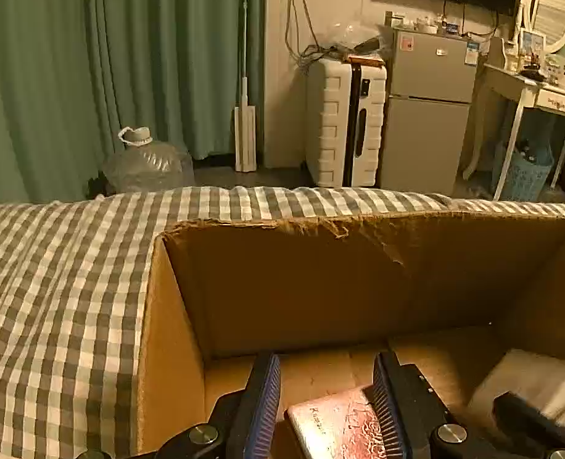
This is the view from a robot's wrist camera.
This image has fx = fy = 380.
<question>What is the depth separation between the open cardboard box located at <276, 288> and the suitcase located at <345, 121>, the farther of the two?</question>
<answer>4.3 feet</answer>
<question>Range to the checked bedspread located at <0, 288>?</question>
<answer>0.8 feet</answer>
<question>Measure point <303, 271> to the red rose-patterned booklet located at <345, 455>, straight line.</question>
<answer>0.3 feet</answer>
